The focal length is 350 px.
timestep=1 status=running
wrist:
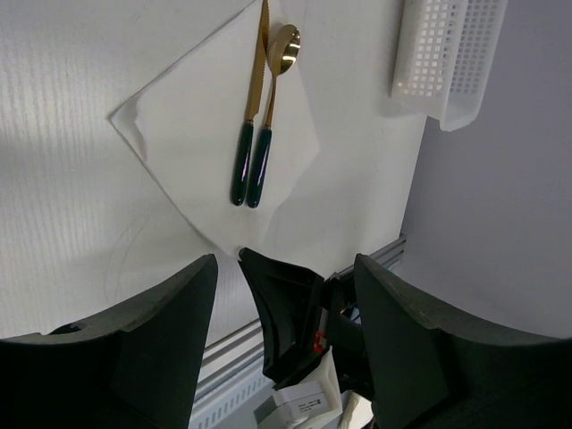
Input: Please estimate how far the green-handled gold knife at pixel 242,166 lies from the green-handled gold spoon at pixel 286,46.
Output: about 4.8 inches
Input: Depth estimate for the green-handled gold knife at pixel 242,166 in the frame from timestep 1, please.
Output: about 13.8 inches
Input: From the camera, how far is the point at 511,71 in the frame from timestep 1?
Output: about 28.1 inches
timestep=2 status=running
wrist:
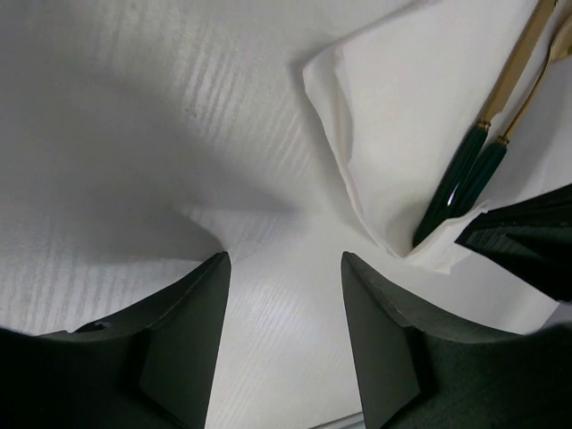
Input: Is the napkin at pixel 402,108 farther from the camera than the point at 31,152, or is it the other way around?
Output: the napkin at pixel 402,108
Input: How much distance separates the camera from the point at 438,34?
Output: about 5.9 inches
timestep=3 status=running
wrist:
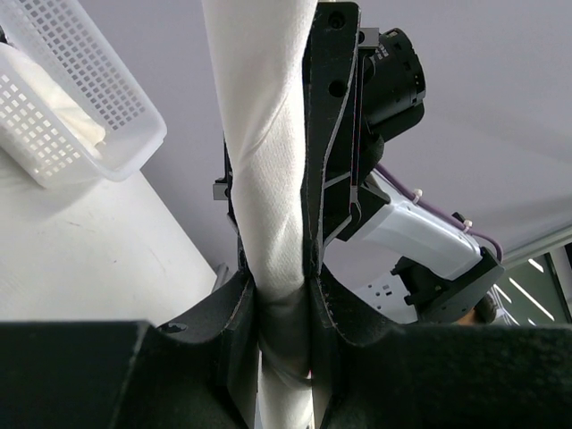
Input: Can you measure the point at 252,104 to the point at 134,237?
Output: about 21.1 inches
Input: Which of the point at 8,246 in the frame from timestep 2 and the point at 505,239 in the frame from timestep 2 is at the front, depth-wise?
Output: the point at 8,246 in the frame from timestep 2
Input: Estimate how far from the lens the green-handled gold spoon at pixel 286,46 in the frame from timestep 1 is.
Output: about 13.1 inches
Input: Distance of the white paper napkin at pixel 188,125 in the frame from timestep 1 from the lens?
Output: about 11.5 inches
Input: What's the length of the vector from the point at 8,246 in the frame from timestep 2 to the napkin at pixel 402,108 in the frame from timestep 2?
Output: about 6.3 inches
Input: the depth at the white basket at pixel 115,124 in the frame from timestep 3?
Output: about 23.7 inches
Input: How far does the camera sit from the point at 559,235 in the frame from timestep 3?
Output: about 31.1 inches
